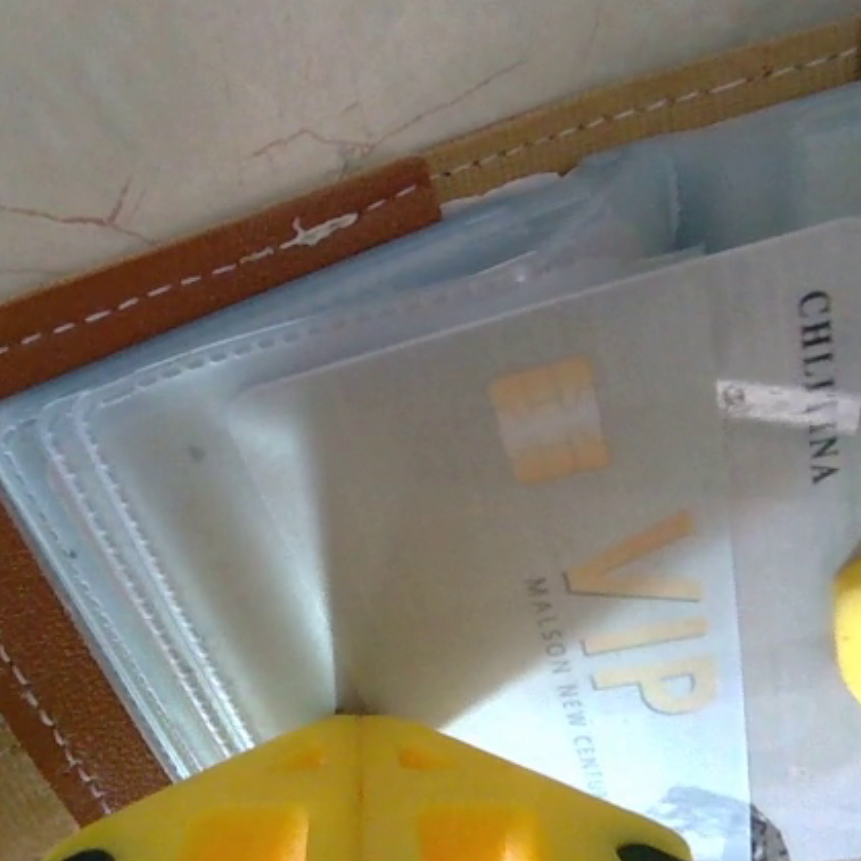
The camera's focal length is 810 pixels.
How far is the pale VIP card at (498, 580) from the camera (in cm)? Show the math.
True size ≈ 4.2 cm
Opposite edges: (319, 591), (732, 566)
Size in the image = √((732 − 319)² + (591 − 566)²) = 414 px
Distance from the camera = focal length × true size ÷ size in the image = 810 × 4.2 ÷ 414 = 8.2 cm
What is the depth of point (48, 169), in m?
0.067
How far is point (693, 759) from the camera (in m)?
0.097
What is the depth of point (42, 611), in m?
0.077
